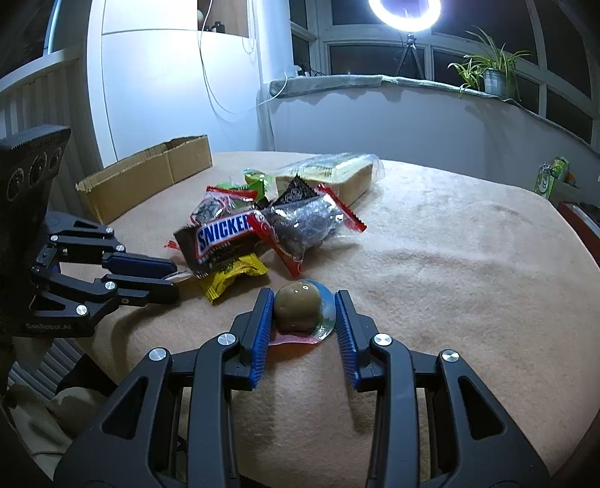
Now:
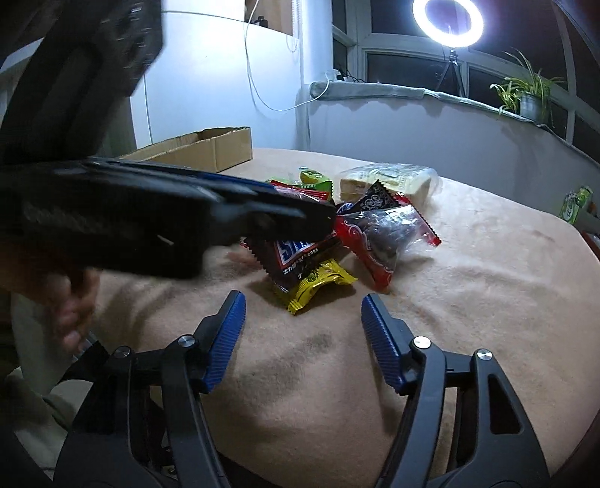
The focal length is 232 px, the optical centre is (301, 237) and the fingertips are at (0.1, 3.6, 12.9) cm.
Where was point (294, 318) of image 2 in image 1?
[214, 307]
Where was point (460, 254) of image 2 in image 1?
[394, 237]
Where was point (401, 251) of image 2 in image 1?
[310, 241]
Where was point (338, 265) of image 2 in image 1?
[257, 258]
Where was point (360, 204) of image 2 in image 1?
[281, 199]
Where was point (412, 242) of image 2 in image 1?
[329, 230]
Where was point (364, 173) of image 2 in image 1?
[295, 168]
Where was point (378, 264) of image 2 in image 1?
[287, 255]
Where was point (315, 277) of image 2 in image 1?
[230, 270]
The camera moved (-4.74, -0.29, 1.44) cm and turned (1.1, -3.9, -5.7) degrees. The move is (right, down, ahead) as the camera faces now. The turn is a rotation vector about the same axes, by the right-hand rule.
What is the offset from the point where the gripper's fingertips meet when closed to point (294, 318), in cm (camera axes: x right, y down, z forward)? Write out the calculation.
Match in image 1: (214, 307)
Lens distortion: too large to triangulate
Depth ≈ 12.3 cm
Right of the camera ≈ -0.4 cm
Down from the camera ≈ 4.5 cm
Offset = (right, down, depth) − fingertips = (-0.4, 4.5, 12.3) − (0.1, 3.6, 12.9) = (-0.5, 0.9, -0.6) cm
If I closed now, would that point be between the fingertips? yes
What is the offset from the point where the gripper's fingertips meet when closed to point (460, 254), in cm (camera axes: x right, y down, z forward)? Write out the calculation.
Match in image 1: (394, 237)
Lens distortion: too large to triangulate
Depth ≈ 16.5 cm
Right of the camera ≈ 13.7 cm
Down from the camera ≈ 1.5 cm
Offset = (right, down, depth) − fingertips = (13.7, 1.5, 16.5) − (0.1, 3.6, 12.9) = (13.6, -2.1, 3.6) cm
If I closed now, would that point be between the fingertips? no
